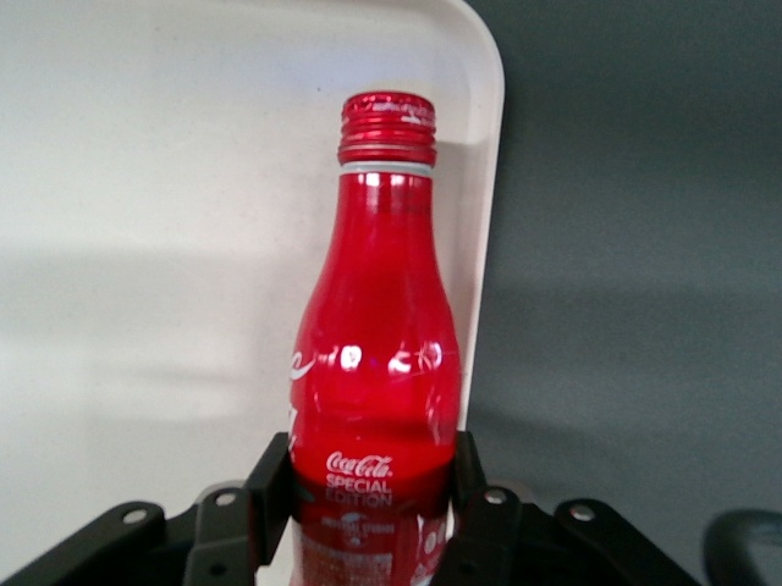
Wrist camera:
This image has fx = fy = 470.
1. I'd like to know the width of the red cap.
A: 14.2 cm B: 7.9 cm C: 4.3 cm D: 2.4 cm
D
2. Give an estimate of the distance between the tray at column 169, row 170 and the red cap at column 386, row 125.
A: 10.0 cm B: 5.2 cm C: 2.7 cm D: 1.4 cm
A
